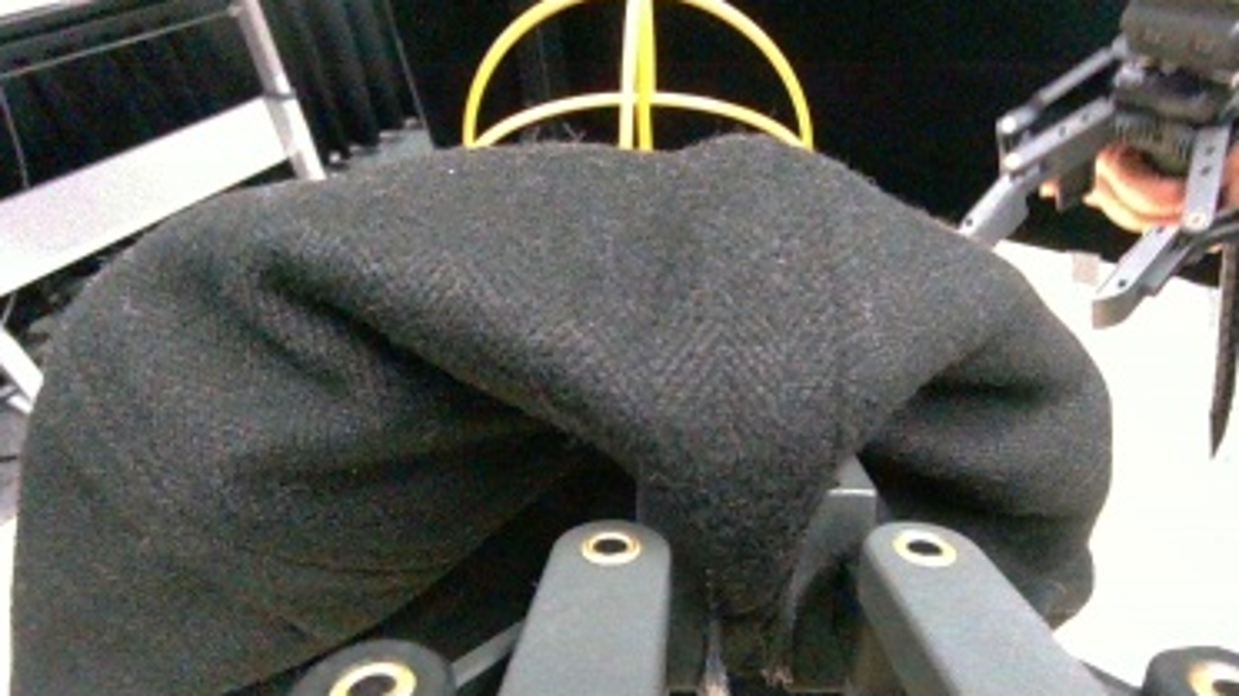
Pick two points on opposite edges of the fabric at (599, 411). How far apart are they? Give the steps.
True size ≈ 13.8 cm
Edge pixels: (22, 520), (1057, 326)
Apparent size = √((1057 − 22)² + (520 − 326)²) = 1053 px
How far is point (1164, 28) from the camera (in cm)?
29.6
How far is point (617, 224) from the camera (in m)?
0.08
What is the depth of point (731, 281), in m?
0.08
